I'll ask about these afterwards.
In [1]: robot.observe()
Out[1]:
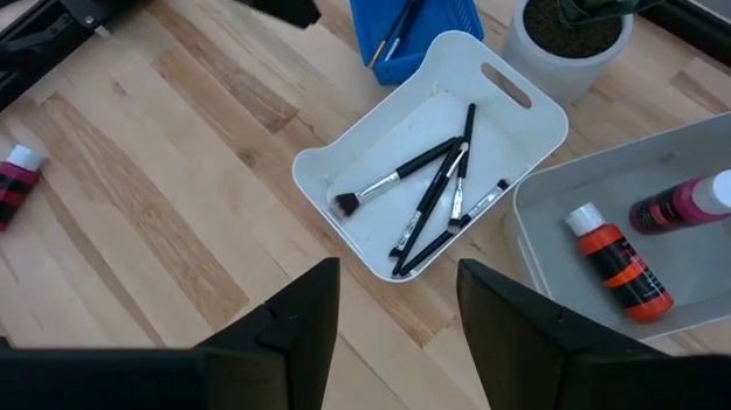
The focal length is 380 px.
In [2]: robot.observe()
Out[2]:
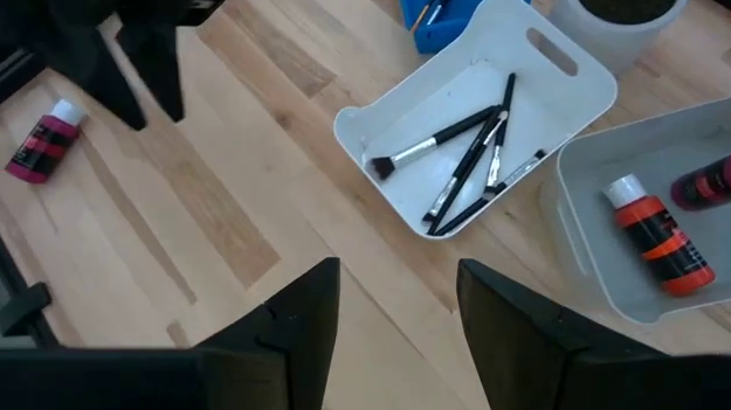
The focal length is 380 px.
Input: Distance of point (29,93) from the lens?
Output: About 18.7 inches.
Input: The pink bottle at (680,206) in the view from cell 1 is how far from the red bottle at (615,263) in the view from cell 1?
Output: About 2.4 inches.
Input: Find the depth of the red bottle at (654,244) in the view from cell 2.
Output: About 11.9 inches.
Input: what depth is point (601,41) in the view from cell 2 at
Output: About 12.7 inches.
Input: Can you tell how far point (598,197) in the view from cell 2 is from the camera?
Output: About 13.5 inches.
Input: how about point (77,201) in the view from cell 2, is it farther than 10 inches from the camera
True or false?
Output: True.
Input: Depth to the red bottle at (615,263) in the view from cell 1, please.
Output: About 12.1 inches.
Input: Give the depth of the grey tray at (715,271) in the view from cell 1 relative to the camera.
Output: About 12.7 inches.
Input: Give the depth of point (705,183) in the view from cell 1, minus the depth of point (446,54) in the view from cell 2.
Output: -3.7 inches.
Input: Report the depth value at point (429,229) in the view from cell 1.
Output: About 14.2 inches.
